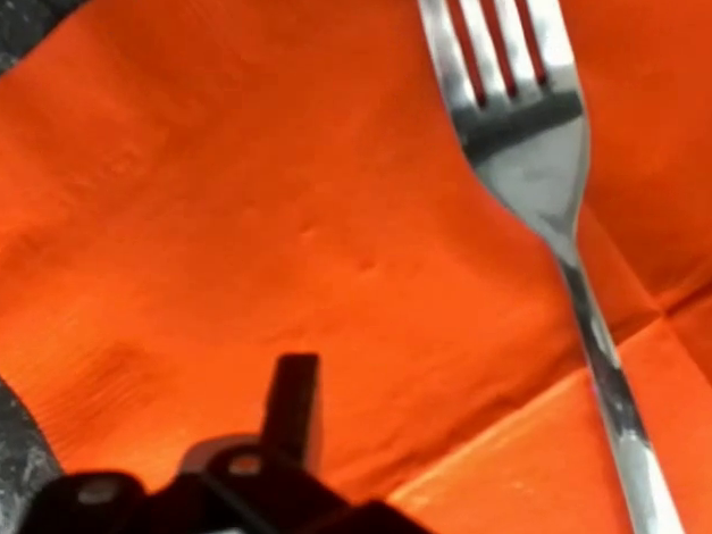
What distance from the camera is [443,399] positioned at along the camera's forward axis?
7.02 inches

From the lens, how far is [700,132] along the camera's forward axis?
164mm

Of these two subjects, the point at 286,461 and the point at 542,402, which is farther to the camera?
the point at 542,402

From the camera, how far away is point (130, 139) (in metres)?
0.18

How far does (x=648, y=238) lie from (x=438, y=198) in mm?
44

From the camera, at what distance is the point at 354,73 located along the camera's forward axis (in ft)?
0.57

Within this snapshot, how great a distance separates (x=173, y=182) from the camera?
0.18 meters

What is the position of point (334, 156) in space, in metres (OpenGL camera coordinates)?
(-0.004, 0.023, -0.175)

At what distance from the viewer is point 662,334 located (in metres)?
0.17

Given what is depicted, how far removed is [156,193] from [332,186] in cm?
3.8

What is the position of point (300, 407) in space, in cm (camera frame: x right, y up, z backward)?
(-0.9, -2.3, -13.4)

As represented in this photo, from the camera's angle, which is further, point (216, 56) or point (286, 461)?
point (216, 56)

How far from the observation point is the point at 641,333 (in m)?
0.17

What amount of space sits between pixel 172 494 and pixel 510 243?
0.289 feet

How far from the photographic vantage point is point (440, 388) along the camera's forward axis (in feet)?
0.58

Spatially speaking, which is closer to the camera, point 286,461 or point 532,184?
point 286,461

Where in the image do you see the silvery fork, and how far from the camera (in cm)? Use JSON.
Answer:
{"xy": [552, 176], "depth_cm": 16.8}

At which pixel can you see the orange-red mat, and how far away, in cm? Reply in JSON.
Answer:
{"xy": [172, 176], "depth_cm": 18.0}

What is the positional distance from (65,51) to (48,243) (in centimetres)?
4.1
